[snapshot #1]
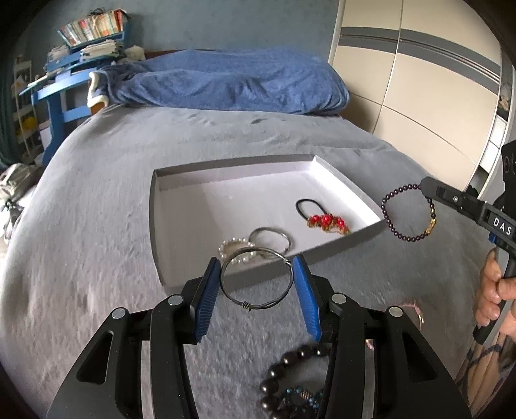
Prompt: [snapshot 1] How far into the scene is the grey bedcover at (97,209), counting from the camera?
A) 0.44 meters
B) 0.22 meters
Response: B

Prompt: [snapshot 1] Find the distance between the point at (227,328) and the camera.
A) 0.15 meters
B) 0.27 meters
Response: A

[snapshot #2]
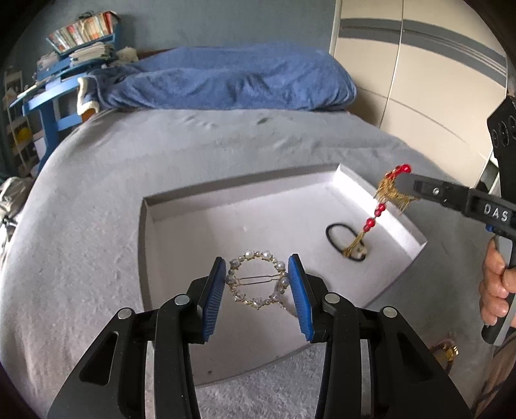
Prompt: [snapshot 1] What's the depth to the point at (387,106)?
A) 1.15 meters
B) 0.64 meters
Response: A

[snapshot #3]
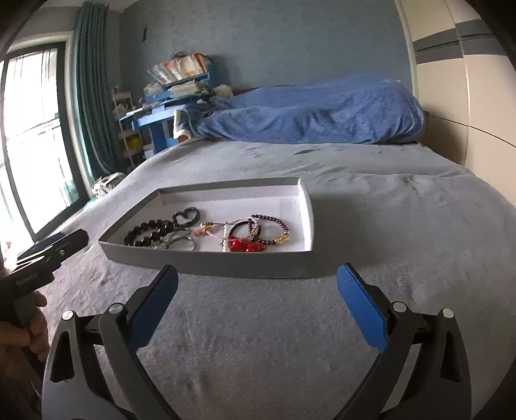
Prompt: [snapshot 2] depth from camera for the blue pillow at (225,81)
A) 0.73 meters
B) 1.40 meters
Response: A

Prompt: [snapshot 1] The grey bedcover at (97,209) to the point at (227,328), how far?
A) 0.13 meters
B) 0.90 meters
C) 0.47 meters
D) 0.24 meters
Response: D

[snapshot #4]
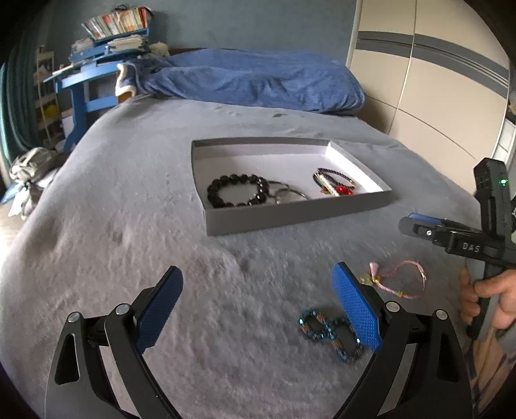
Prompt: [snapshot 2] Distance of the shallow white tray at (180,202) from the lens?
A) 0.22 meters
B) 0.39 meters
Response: A

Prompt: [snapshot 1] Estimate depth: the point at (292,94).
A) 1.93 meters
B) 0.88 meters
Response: B

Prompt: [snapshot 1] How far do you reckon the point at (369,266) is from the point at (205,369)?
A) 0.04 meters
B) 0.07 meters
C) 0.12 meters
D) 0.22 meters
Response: D

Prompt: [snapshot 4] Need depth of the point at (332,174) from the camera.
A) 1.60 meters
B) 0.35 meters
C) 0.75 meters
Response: B

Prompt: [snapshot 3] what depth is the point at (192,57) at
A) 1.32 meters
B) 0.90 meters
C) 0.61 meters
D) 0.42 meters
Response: A

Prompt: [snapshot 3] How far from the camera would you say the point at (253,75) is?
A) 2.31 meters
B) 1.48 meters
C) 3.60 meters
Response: B

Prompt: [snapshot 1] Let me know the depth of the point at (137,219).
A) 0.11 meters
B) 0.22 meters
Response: B

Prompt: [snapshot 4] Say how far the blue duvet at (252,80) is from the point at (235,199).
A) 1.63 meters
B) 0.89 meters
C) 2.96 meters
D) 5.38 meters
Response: B

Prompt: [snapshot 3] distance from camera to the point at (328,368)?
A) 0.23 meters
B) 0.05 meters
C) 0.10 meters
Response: C

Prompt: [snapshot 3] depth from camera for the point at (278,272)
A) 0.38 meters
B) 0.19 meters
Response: B

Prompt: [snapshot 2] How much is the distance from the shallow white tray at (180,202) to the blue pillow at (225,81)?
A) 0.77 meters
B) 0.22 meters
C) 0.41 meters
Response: A

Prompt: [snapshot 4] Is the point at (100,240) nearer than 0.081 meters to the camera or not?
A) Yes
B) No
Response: B

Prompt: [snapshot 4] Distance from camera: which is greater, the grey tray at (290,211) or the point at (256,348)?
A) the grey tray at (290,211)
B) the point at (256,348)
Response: A

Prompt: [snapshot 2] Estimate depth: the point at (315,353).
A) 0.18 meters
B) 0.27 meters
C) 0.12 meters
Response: C

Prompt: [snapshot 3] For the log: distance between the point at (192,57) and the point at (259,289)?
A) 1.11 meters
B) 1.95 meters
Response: B

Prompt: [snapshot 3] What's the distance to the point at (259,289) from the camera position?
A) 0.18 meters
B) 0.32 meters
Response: A

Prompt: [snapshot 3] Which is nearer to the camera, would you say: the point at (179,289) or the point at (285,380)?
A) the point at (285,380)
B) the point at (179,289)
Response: A

